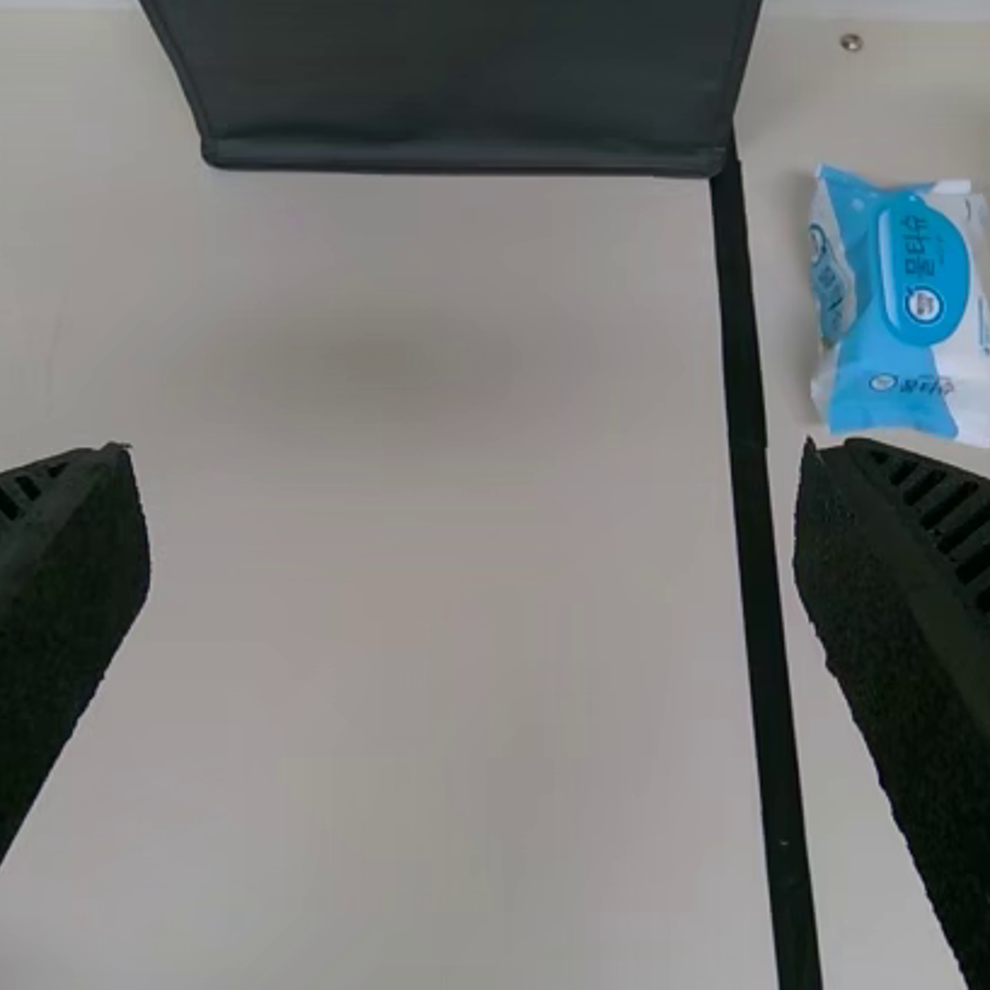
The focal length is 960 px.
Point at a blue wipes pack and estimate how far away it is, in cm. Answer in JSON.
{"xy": [911, 359], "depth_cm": 43.9}
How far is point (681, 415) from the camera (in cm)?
48.0
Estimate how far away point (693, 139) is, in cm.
52.3
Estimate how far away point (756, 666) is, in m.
0.428
